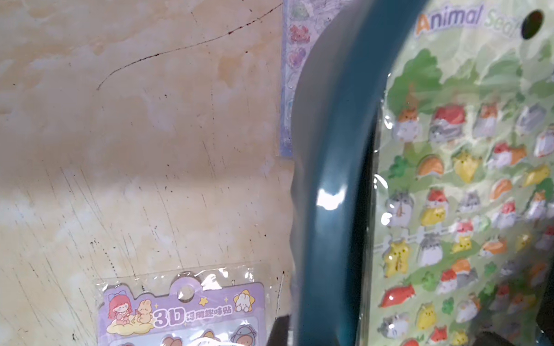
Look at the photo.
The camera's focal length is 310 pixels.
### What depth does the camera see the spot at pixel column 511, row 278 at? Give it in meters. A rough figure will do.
I'd estimate 0.12 meters.

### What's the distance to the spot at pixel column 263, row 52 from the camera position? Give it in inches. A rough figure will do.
About 8 inches from the camera.

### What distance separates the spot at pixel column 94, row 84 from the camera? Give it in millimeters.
That's 187 millimeters.

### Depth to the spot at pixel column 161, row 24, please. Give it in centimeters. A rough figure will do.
About 19 centimeters.

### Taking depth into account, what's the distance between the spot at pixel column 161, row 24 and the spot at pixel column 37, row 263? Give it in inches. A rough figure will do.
Around 6 inches, point to point.

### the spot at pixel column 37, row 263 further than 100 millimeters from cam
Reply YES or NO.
YES

